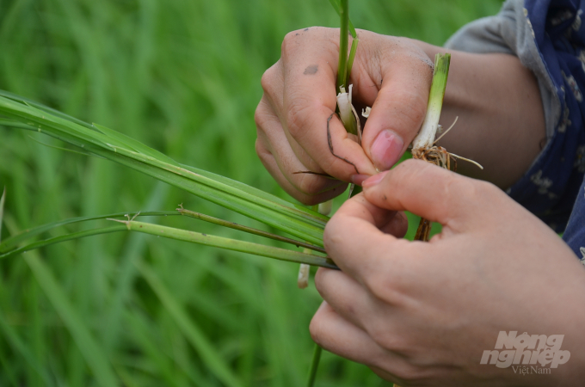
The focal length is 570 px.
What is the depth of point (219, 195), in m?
0.25
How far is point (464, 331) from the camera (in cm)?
19.6
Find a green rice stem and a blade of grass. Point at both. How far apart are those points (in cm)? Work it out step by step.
Green rice stem: pixel (247, 230), depth ≈ 25.2 cm
Blade of grass: pixel (230, 244), depth ≈ 24.0 cm
Gap in the image plane ≈ 0.8 cm
Depth gap = 25.2 - 24.0 = 1.2 cm
Straight-line distance = sqrt(gap in the image plane^2 + depth gap^2) = sqrt(0.8^2 + 1.2^2) = 1.4 cm
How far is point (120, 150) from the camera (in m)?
0.24
